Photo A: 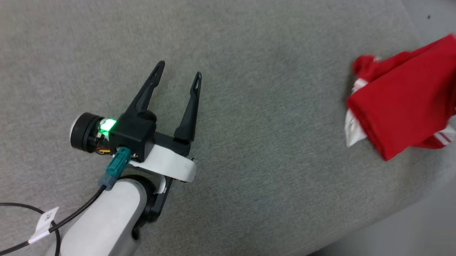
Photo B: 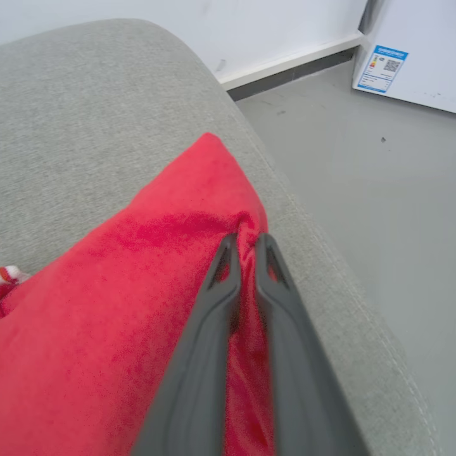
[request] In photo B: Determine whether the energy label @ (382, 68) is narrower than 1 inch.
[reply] no
